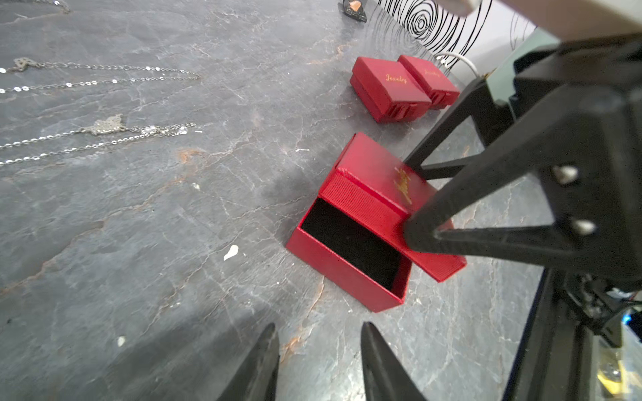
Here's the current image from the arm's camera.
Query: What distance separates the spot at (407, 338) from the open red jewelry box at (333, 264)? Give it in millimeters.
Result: 79
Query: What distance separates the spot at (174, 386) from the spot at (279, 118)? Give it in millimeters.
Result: 210
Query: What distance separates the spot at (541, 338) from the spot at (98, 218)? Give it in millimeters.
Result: 367
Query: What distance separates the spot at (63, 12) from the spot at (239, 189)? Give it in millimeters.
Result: 226
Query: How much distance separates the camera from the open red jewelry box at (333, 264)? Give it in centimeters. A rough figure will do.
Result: 15
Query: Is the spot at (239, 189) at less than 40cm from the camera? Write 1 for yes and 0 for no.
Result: 1
